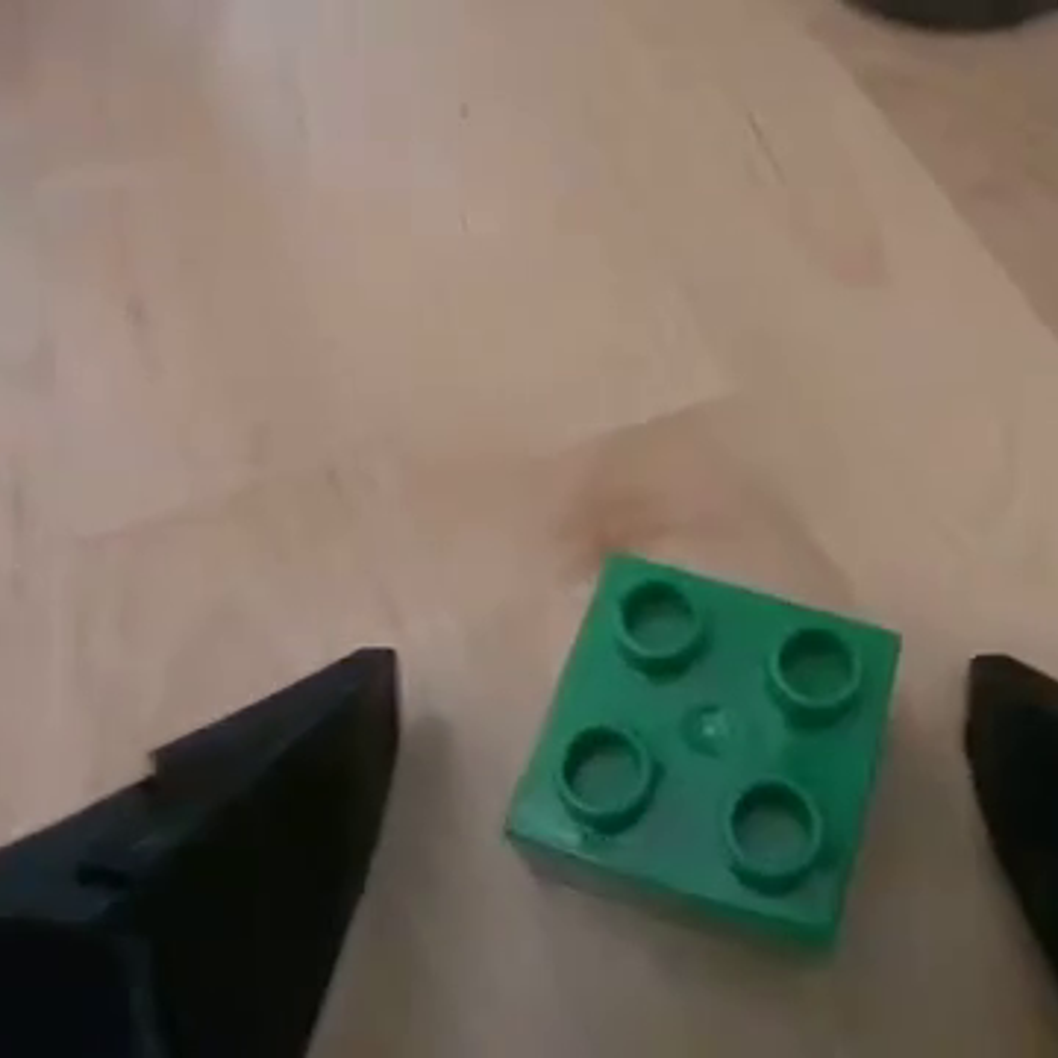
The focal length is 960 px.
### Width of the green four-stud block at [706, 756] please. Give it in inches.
1.2 in

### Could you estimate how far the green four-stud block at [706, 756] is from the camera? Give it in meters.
0.087 m

